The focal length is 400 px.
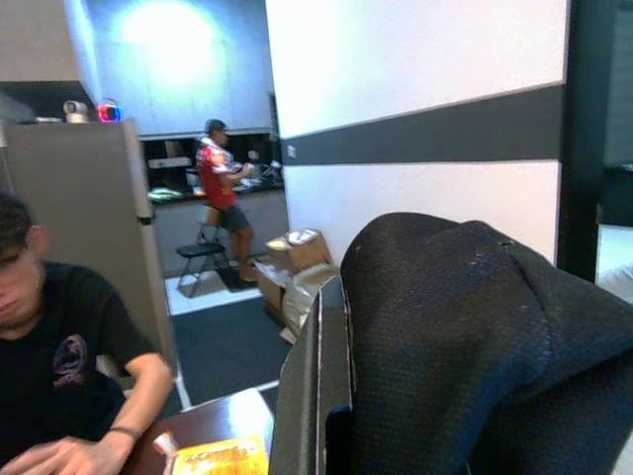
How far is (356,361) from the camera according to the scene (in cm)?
7.1

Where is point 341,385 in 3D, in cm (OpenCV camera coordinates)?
(0.4, 2.6, 6.9)

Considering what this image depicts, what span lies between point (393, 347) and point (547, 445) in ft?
0.108

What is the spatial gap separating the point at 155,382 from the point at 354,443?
0.828 meters

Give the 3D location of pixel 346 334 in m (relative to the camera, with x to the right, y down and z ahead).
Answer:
(0.006, 0.020, 0.079)

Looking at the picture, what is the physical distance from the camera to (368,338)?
0.072 m

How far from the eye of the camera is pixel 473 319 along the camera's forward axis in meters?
0.068

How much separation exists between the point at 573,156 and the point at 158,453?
1092 millimetres

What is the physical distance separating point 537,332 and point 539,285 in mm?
11

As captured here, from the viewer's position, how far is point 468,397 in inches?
2.40

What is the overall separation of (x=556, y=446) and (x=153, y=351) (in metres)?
0.908

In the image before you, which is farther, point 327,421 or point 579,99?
point 579,99

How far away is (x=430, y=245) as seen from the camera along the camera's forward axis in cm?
8.8

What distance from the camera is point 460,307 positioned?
0.230ft

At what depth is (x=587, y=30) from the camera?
919 mm

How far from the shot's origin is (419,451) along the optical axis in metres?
0.060

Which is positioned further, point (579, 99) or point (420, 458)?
point (579, 99)

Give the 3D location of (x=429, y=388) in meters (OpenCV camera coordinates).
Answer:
(0.018, 0.024, 0.063)

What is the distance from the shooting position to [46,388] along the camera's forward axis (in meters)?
0.799

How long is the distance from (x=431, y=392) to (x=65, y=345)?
93.2 cm
